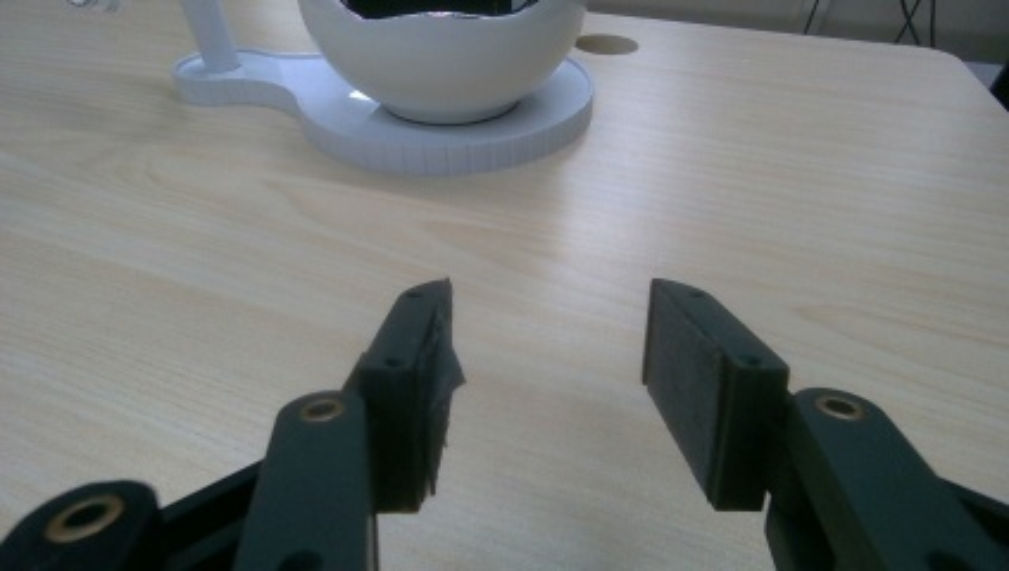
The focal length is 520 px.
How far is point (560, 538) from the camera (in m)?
0.124
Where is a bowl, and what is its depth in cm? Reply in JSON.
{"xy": [441, 53], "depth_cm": 21.0}
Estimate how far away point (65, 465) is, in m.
0.138
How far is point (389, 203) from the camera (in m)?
0.232
